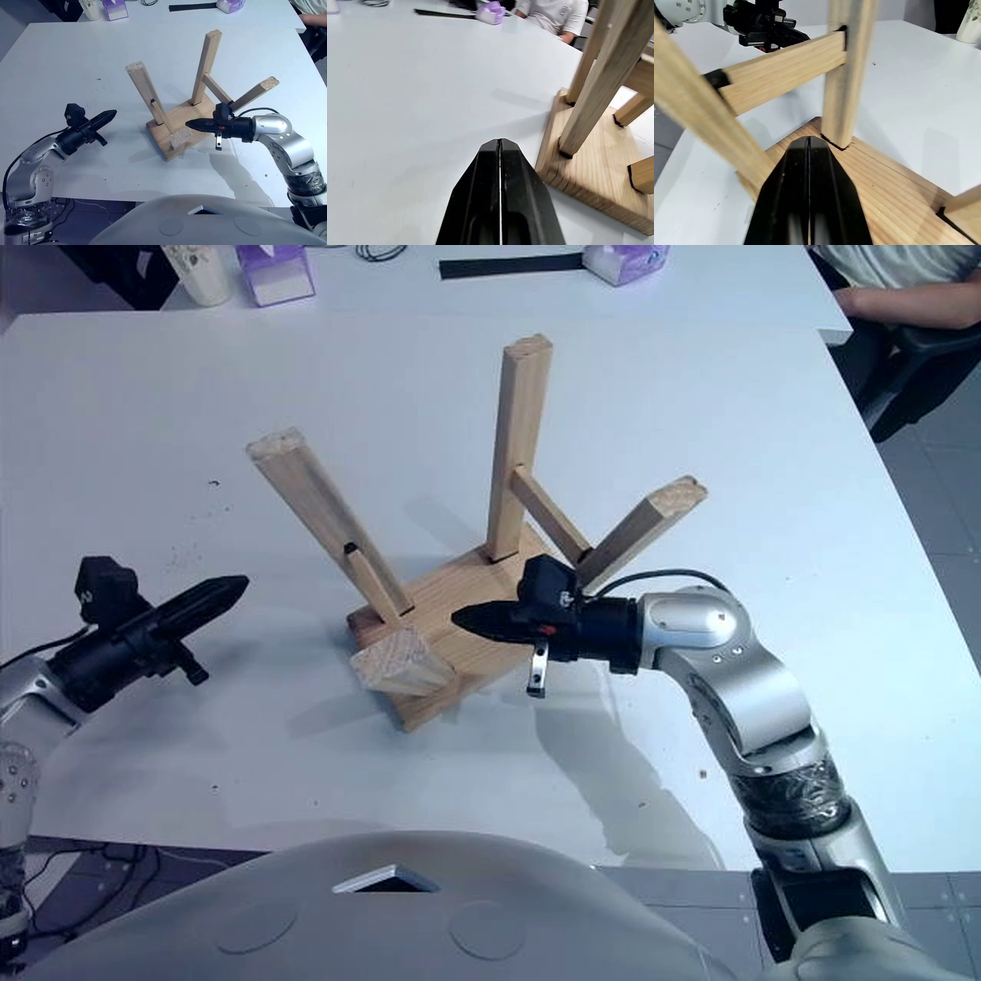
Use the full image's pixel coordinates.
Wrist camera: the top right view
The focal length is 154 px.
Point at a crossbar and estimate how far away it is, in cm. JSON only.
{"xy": [782, 69], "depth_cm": 10.6}
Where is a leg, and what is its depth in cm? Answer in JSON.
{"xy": [847, 77], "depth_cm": 14.2}
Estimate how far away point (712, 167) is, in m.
0.20
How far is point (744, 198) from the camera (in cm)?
17.3
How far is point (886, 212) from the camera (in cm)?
14.4
